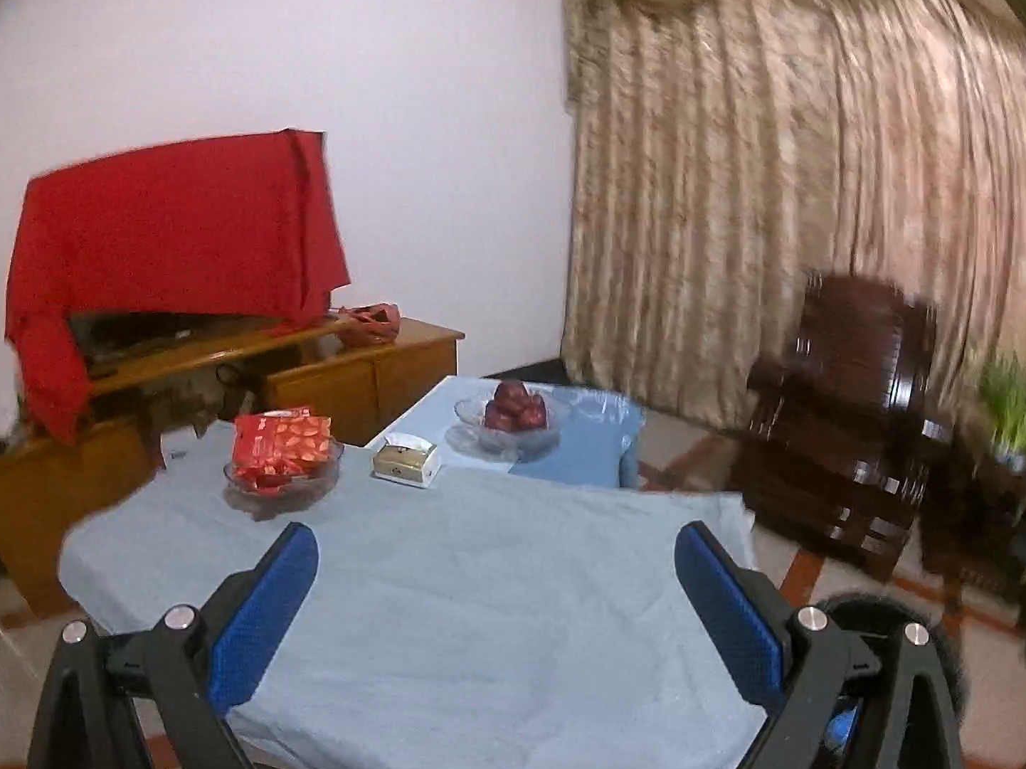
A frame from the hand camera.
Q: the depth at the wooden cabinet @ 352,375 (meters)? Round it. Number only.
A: 1.52
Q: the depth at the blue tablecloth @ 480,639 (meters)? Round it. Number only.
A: 0.52
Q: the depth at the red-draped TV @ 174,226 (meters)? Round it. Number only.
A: 1.03
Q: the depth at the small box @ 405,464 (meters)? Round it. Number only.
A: 0.85
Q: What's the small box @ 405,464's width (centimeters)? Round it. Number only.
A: 13
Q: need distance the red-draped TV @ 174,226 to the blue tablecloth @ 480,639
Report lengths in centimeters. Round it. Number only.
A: 143
